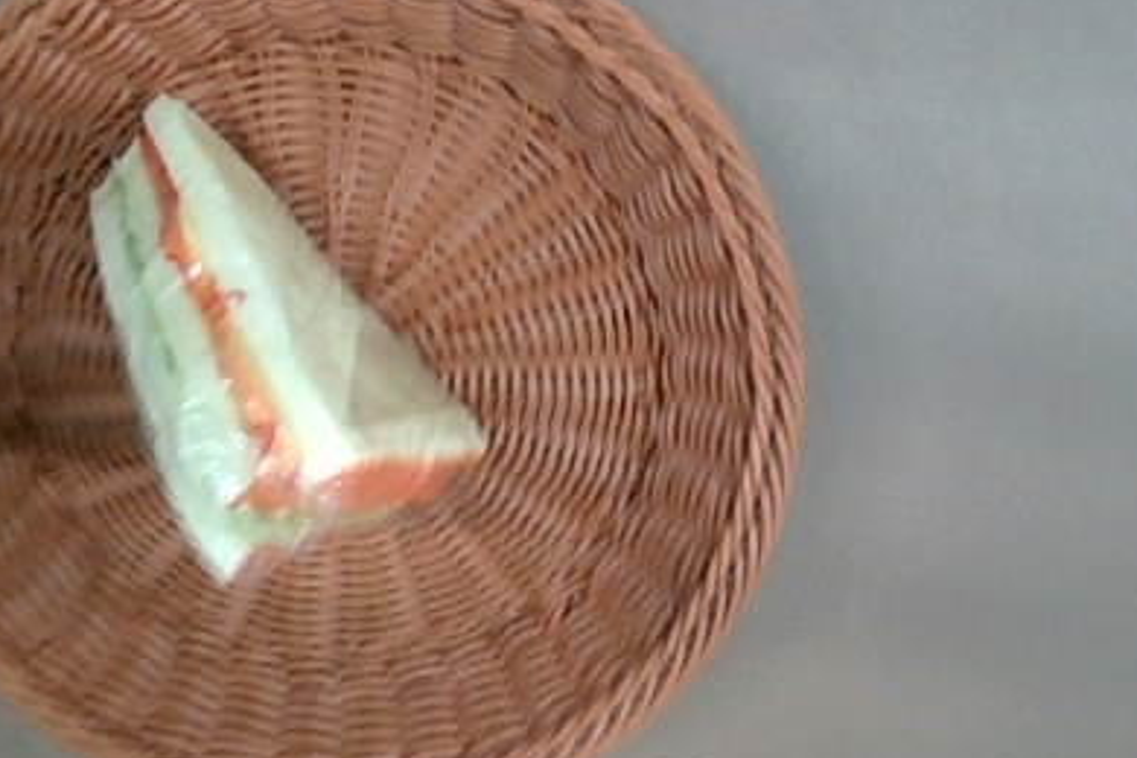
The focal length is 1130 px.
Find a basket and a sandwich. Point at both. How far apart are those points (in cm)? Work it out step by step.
Basket: pixel (657, 190), depth ≈ 34.6 cm
Sandwich: pixel (310, 362), depth ≈ 28.8 cm
Difference across the image ≈ 11.0 cm
Depth difference = 34.6 - 28.8 = 5.8 cm
Distance = sqrt(difference across the image^2 + depth difference^2) = sqrt(11.0^2 + 5.8^2) = 12.4 cm
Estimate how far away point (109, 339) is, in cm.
37.6
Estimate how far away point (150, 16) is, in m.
0.33
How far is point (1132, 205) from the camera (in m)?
0.38
